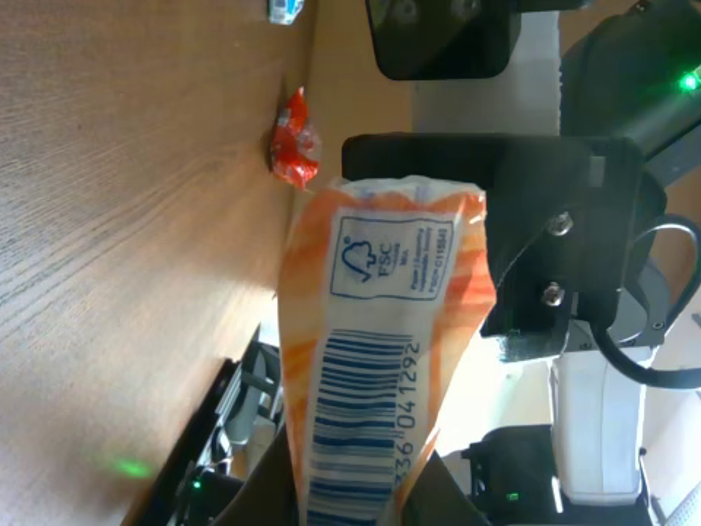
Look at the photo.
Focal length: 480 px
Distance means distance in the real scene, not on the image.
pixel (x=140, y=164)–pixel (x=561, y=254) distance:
290 mm.
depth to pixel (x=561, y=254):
138 mm.
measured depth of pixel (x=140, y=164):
330 mm.
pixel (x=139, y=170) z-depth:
329 mm.
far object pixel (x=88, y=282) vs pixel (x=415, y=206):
Pixel (x=88, y=282).
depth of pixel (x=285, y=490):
63 mm.
